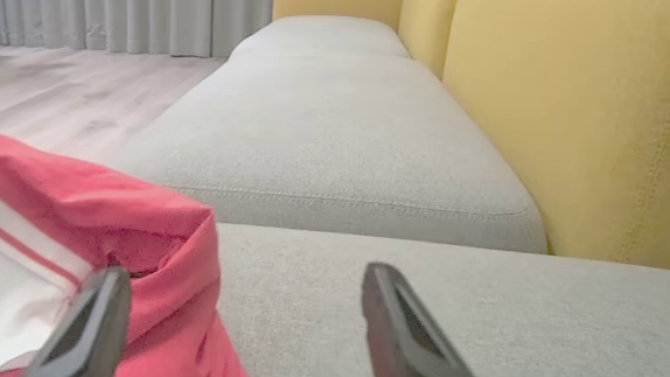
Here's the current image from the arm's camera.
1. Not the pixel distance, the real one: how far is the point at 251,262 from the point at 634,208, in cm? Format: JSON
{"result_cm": 42}
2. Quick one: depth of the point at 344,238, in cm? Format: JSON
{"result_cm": 48}
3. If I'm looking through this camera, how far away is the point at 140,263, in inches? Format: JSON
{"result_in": 9}
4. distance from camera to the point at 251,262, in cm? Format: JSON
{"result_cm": 40}
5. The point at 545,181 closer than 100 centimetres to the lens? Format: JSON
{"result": true}
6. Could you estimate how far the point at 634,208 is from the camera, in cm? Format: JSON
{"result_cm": 63}
